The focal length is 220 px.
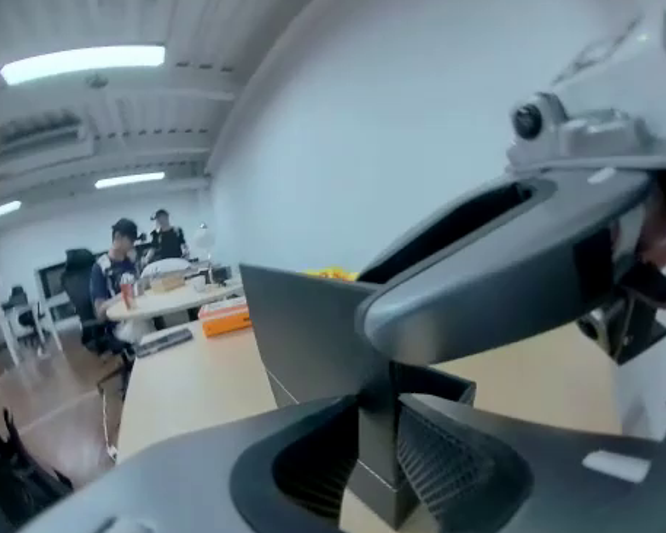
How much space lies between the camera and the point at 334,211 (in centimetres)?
141.1

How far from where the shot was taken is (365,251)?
1.25m

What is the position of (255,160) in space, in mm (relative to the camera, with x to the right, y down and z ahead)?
(-852, -1139, 2298)

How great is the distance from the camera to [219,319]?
58.3cm

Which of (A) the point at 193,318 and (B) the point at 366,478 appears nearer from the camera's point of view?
(B) the point at 366,478

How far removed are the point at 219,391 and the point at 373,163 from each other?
113.3cm

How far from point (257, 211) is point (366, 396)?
2582 mm

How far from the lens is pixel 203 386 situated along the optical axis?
0.35 meters

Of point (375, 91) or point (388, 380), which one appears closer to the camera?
point (388, 380)

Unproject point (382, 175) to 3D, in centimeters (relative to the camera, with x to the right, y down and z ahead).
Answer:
(23.6, -46.4, 105.7)

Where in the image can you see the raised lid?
(298, 335)

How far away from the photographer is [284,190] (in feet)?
6.16

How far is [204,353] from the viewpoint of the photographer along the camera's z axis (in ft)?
1.60

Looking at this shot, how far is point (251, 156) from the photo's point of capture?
238.6 centimetres

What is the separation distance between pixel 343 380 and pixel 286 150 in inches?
78.55

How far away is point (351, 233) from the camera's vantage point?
4.314 feet

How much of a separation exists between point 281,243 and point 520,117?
2098 mm

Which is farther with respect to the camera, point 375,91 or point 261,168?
point 261,168
